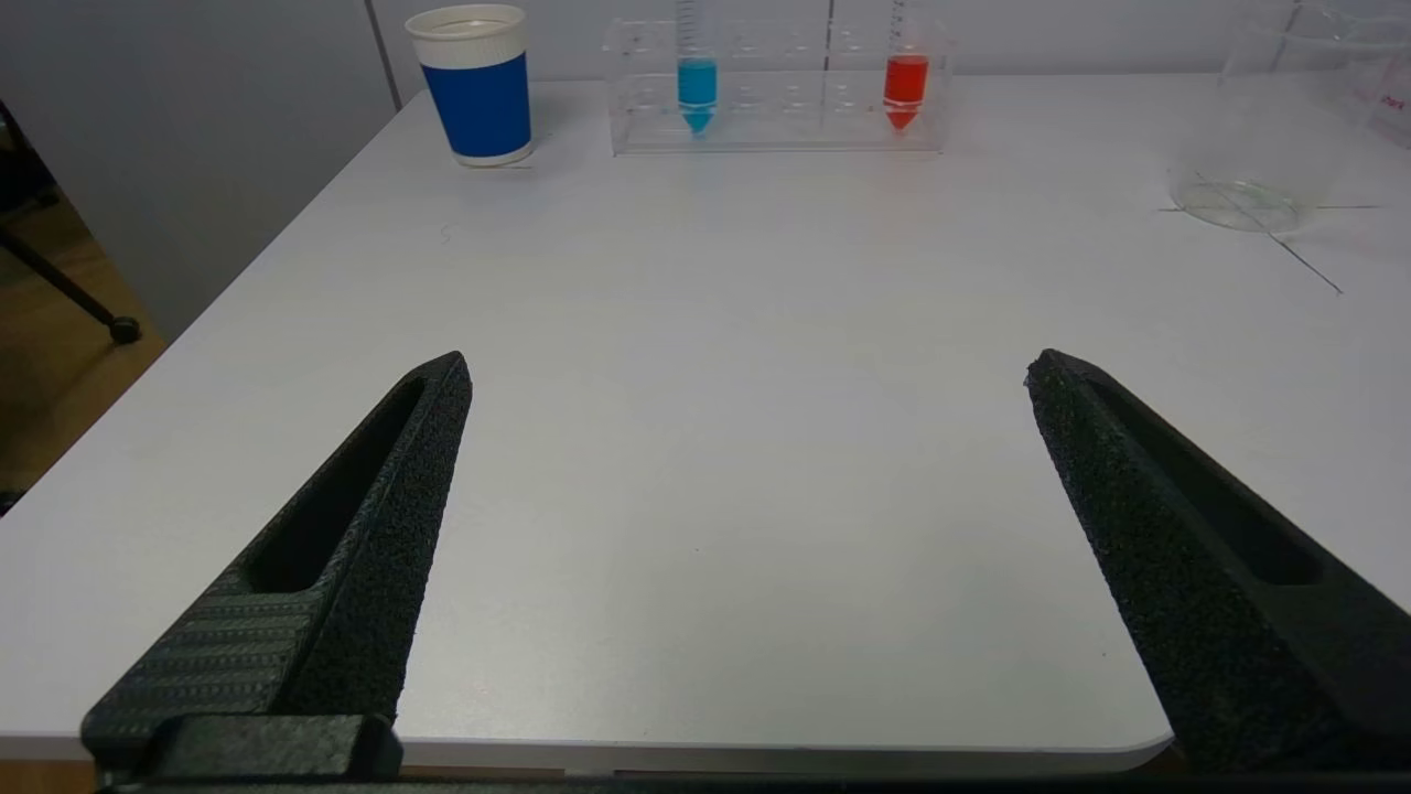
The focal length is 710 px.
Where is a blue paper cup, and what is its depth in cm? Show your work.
Pixel: (467, 36)
Edge pixels: (430, 88), (527, 82)
Span in the image = sqrt((527 - 430)^2 + (88 - 82)^2) = 97 px
Actual span ≈ 6.4 cm
Distance from the camera = focal length * actual span / span in the image = 710 * 6.4 / 97 = 46.8 cm
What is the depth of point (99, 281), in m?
1.740
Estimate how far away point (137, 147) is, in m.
0.767
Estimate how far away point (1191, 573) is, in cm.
8.0
